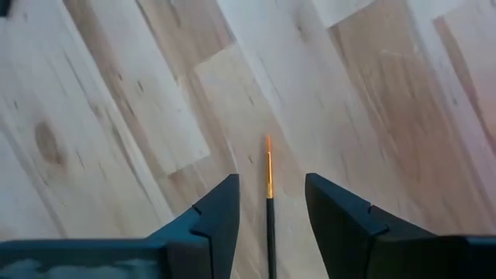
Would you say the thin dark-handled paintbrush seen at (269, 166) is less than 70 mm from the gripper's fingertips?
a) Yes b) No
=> a) Yes
